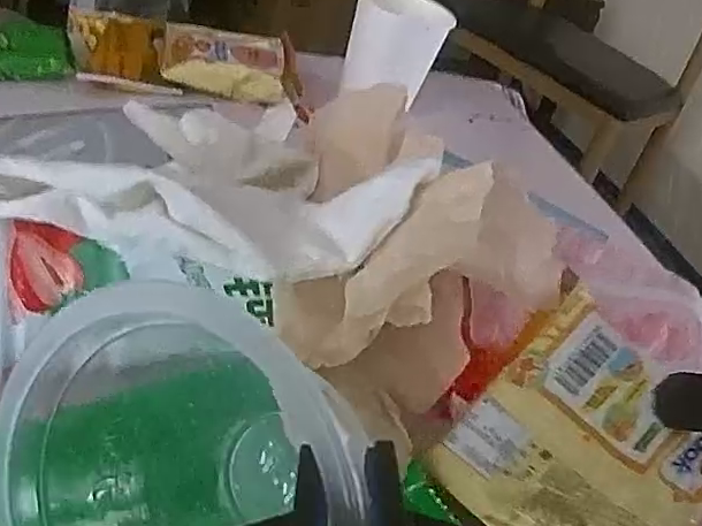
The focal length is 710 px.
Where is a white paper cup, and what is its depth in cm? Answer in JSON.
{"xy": [401, 25], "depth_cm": 44.2}
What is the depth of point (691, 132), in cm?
144.3
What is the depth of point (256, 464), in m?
0.159
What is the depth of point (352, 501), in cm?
10.9
